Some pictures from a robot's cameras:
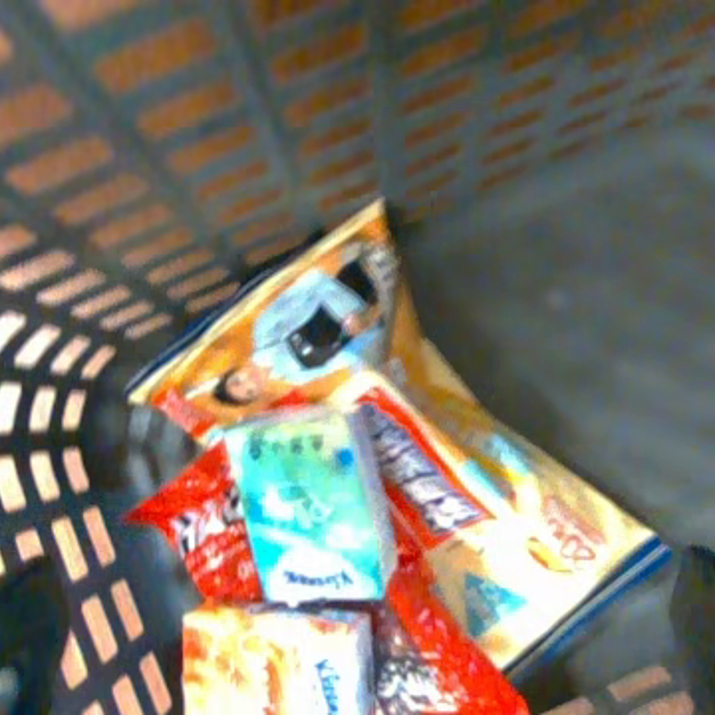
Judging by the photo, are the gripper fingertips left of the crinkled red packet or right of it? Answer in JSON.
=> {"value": "right"}
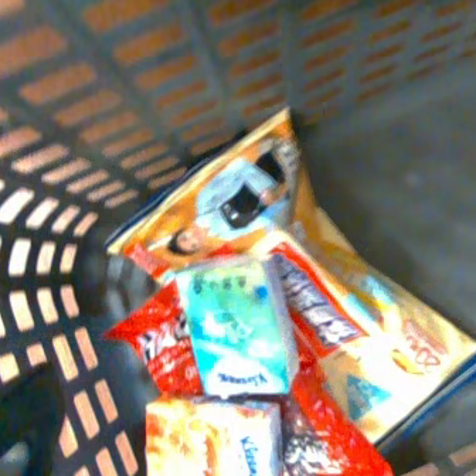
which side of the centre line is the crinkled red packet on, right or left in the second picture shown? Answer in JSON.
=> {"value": "left"}
